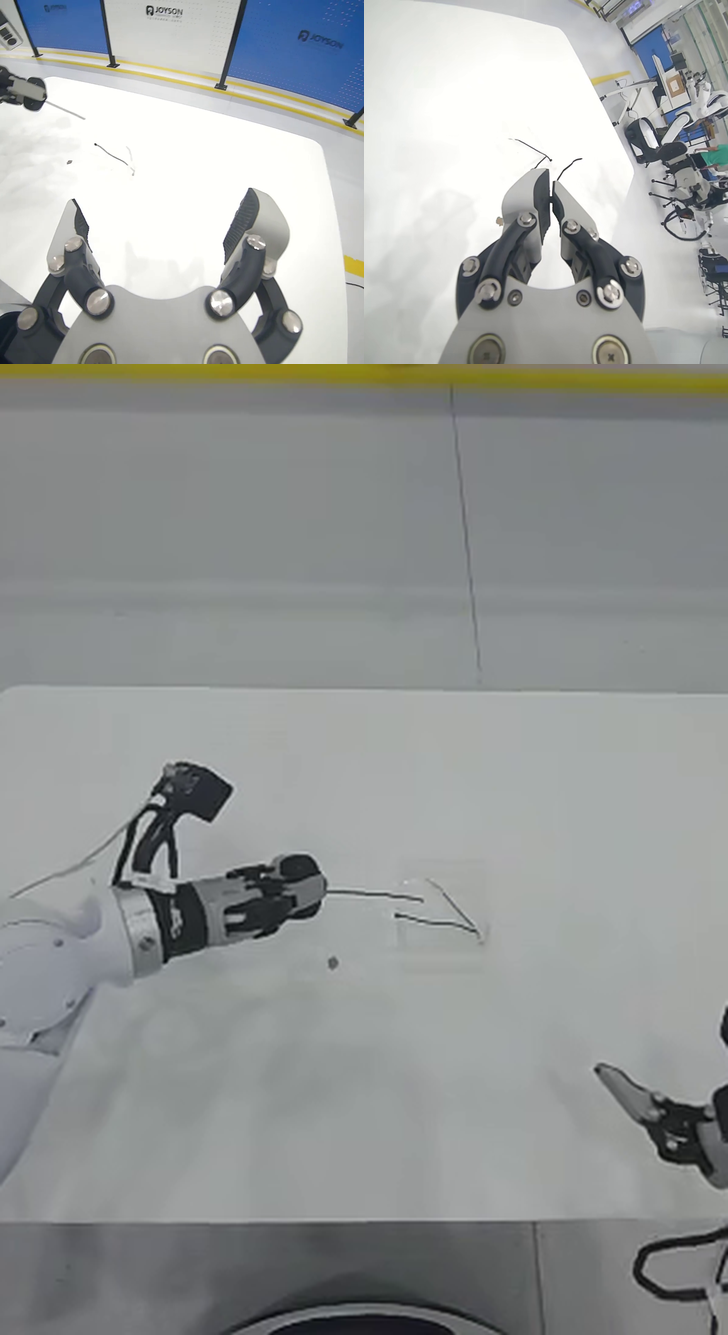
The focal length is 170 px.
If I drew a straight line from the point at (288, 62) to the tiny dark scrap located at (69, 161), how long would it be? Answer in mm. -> 2259mm
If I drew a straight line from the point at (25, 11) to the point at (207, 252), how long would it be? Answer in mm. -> 3388mm
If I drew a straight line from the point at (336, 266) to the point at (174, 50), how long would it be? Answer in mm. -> 2236mm
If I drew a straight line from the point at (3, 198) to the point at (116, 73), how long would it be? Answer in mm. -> 2408mm
